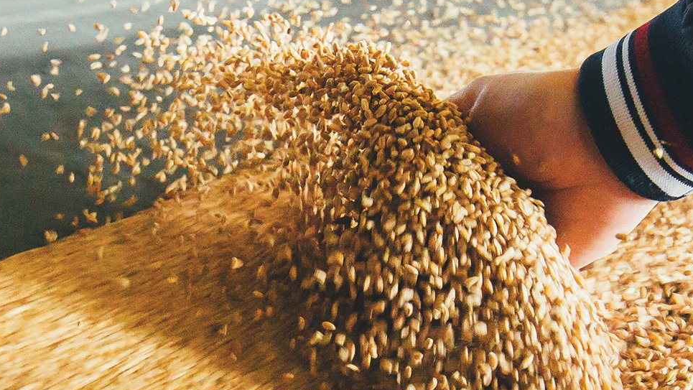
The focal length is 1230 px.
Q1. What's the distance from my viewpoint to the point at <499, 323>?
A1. The point at <499, 323> lies at roughly 60.9 cm from the camera.

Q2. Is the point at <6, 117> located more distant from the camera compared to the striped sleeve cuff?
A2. Yes

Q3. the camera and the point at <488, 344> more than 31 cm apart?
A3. Yes

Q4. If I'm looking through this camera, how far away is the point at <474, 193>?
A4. In camera coordinates, the point at <474, 193> has a depth of 62.5 cm.

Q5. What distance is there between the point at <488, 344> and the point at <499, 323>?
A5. Straight-line distance, the point at <488, 344> to the point at <499, 323>: 1.2 cm.

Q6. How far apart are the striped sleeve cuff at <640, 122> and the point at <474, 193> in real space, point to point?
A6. As the crow flies, the striped sleeve cuff at <640, 122> to the point at <474, 193> is 9.6 cm.

